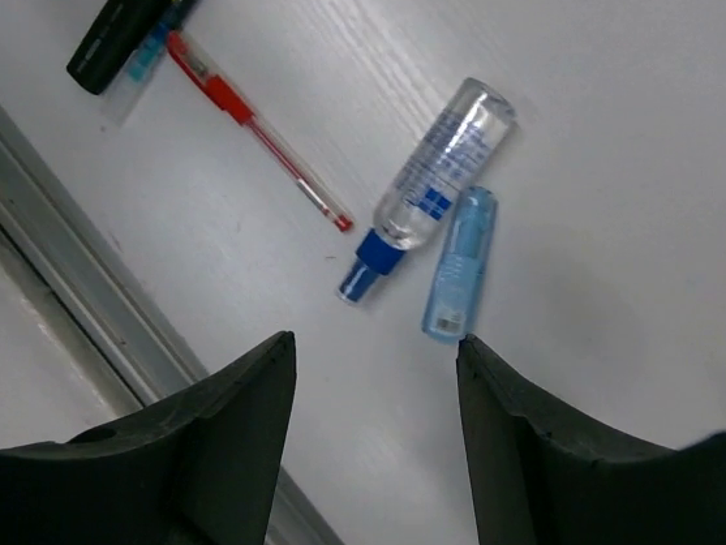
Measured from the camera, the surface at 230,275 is 0.314 m away.
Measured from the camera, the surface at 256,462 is 0.110 m away.
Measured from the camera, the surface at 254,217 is 0.305 m away.
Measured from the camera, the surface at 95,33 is 0.299 m away.
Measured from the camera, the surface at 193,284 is 0.320 m away.
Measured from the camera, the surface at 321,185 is 0.294 m away.
